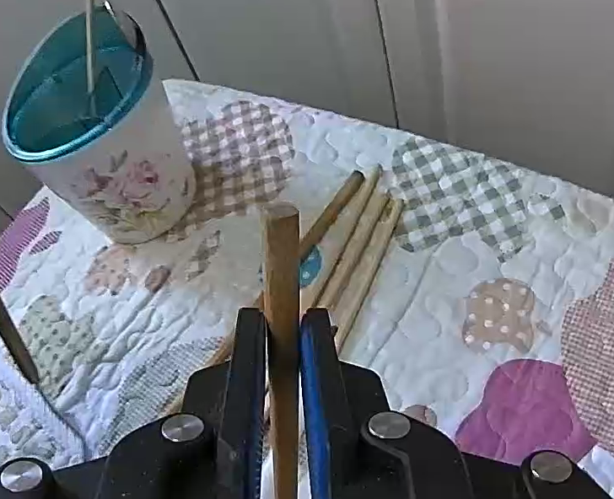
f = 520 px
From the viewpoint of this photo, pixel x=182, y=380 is 318 millimeters away.
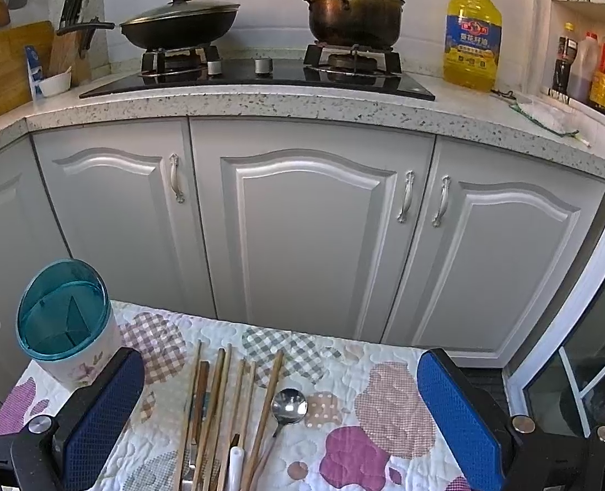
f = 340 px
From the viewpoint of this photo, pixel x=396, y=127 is 523 millimeters away.
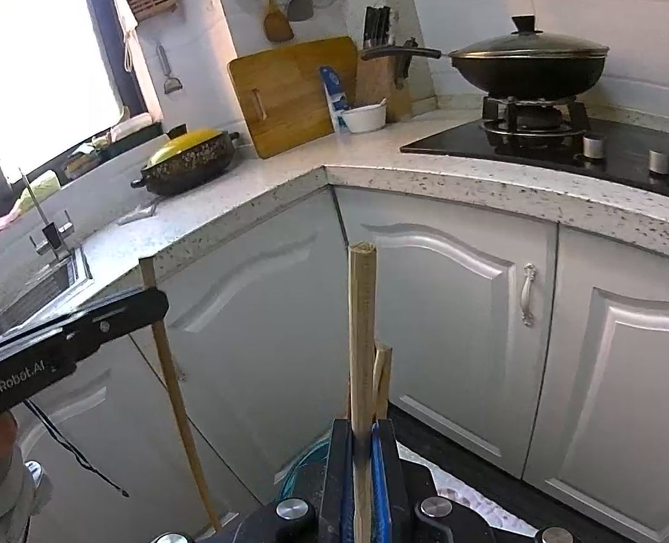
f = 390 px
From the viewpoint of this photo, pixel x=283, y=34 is 907 millimeters away.
